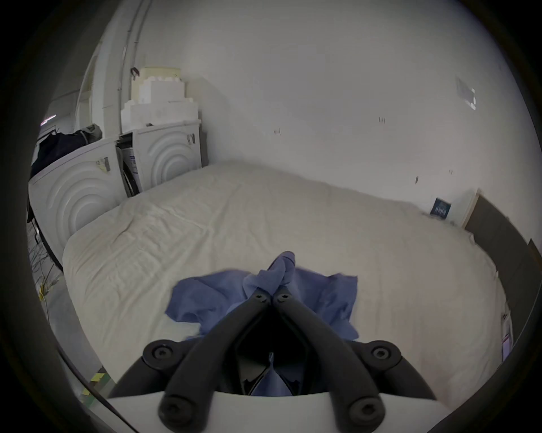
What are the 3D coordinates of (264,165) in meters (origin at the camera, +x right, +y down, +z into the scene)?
(-0.050, -0.378, 1.121)

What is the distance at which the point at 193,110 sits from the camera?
95.0cm

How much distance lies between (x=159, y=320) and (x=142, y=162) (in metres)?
0.862

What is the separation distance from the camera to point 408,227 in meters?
0.554

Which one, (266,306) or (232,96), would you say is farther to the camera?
(232,96)

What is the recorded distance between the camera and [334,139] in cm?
86.1

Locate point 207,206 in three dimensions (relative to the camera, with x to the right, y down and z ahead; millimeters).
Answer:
(-243, -41, 574)

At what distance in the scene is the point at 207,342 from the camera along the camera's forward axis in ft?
0.162

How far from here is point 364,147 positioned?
80.7cm

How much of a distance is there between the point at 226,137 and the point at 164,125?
0.496 metres

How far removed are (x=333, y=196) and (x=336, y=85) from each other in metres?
0.683

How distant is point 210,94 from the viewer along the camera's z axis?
3.184 feet

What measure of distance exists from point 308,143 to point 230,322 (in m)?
1.046

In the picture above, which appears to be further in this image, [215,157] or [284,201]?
[215,157]

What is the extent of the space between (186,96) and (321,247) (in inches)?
63.26

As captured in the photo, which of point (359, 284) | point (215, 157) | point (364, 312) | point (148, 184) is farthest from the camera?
point (215, 157)

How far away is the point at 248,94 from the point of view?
892 mm

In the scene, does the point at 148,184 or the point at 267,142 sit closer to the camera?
the point at 148,184

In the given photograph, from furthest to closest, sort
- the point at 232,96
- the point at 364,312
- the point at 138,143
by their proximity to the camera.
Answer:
the point at 232,96
the point at 138,143
the point at 364,312

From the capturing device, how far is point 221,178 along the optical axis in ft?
2.727

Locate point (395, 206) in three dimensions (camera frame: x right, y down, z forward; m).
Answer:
(0.712, -0.059, 0.737)

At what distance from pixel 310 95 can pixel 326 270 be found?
0.967 metres

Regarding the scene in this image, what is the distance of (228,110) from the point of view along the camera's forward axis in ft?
3.285
